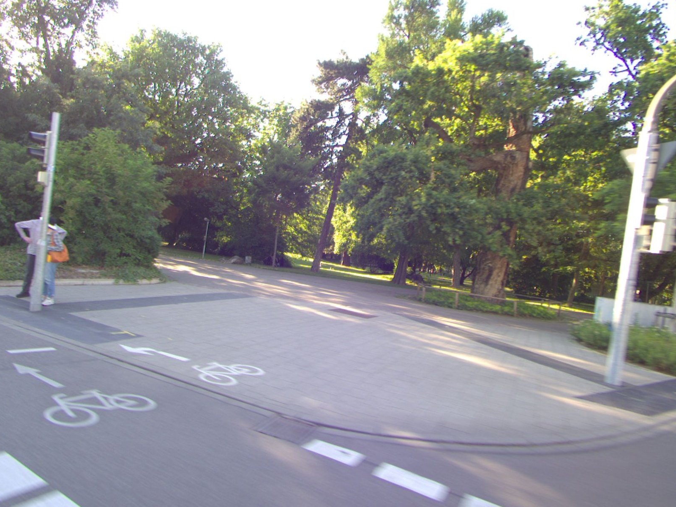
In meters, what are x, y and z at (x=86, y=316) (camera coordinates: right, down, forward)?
(-4.58, 1.11, 7.43)

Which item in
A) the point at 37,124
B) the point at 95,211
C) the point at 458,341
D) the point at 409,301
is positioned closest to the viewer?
the point at 458,341

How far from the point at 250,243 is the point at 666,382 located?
36.2m

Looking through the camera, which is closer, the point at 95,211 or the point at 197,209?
the point at 95,211

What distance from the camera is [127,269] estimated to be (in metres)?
12.3

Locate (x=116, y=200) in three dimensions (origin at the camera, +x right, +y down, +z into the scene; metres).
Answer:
(-6.67, -1.53, 12.39)

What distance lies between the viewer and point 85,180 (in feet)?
40.5

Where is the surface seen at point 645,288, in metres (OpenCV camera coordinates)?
(29.97, 3.31, 41.66)

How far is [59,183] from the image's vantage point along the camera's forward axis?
36.5 ft

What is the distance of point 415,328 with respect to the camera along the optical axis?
10.6 m

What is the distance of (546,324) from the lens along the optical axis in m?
17.0

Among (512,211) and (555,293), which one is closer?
(512,211)

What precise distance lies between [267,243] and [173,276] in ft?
86.9

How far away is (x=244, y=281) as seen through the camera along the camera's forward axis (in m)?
18.0

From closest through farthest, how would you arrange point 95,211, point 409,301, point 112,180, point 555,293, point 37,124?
point 95,211
point 112,180
point 37,124
point 409,301
point 555,293

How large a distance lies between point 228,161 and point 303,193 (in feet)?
24.3

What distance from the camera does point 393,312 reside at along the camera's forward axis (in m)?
13.7

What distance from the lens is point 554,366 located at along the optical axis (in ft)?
26.6

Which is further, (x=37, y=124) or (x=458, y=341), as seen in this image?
(x=37, y=124)

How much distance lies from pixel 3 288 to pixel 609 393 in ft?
39.1

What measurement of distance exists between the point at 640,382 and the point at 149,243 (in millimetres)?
13473

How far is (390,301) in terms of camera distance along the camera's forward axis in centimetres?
1770

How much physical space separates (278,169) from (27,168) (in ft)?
66.0
